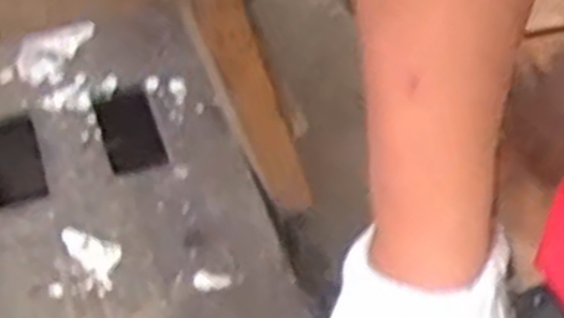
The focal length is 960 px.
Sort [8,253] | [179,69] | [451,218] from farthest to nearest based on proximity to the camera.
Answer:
1. [179,69]
2. [8,253]
3. [451,218]

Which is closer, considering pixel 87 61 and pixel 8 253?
pixel 8 253

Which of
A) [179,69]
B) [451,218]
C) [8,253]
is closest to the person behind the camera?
[451,218]

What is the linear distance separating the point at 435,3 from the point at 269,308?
0.415m

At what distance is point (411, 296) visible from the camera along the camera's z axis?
43.4cm

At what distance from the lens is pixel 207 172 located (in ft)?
2.741

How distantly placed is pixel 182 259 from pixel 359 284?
343 millimetres

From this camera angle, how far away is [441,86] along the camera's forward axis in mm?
398

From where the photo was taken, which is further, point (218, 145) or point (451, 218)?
point (218, 145)

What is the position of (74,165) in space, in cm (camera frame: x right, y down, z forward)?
(-18.8, 0.6, 86.6)

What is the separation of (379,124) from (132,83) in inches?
21.98

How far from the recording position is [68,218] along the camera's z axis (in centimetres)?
80.1

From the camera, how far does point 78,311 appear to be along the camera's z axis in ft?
2.457

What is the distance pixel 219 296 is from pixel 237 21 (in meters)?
0.226

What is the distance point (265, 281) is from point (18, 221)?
224mm

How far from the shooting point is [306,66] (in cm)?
141.3

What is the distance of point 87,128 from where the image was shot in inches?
35.11

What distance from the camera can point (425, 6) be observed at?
386 mm

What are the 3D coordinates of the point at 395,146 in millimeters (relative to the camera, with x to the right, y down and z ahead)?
(49, -5, 411)

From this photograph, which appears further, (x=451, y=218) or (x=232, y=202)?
(x=232, y=202)

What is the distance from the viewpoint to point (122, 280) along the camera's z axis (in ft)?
2.548

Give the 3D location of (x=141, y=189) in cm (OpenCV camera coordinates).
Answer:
(-12.1, 2.6, 82.7)

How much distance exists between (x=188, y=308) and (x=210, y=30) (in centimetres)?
23.0
